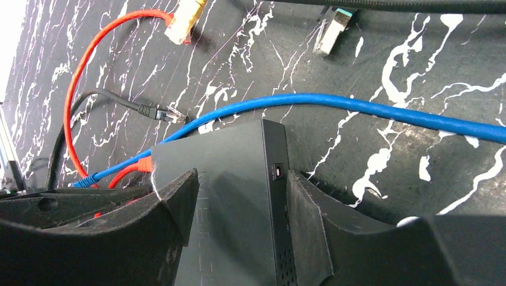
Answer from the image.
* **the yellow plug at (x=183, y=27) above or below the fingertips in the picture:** Above.
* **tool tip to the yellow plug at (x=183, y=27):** 10.6 centimeters.
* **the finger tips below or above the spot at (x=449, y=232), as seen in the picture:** Above.
